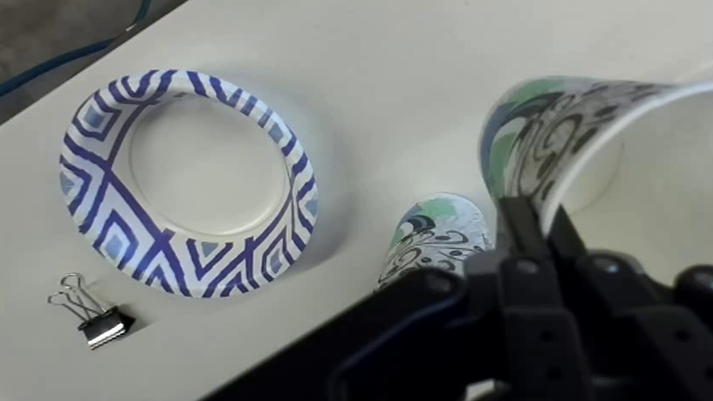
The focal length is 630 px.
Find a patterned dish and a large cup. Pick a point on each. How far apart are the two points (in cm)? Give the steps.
Patterned dish: pixel (181, 261), depth ≈ 41.0 cm
Large cup: pixel (696, 173), depth ≈ 19.9 cm
Offset across the image ≈ 25.1 cm
Depth offset = 41.0 - 19.9 = 21.1 cm
Straight-line distance = √(offset across the image² + depth offset²) = √(25.1² + 21.1²) = 32.8 cm
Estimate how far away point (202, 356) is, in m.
0.475
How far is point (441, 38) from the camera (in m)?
0.367
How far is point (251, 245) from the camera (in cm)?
41.3
